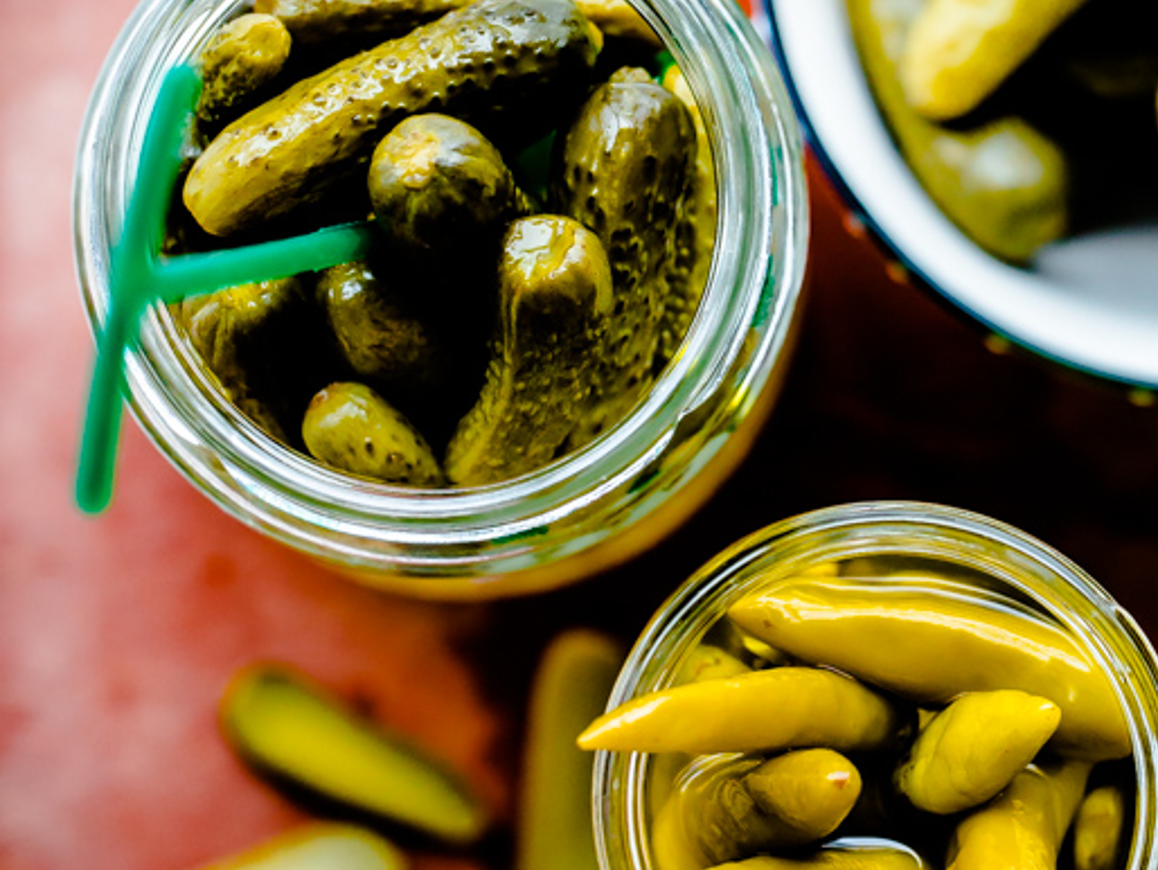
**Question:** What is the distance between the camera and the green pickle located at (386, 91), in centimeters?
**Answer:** 27.1 cm

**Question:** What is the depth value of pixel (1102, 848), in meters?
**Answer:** 0.283 m

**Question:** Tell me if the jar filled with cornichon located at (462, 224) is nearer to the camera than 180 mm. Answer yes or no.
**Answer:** no

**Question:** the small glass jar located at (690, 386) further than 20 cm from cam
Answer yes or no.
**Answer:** yes

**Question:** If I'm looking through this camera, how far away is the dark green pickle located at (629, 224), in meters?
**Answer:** 0.273 m

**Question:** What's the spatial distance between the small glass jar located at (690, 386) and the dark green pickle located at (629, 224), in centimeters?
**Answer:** 2.1 cm

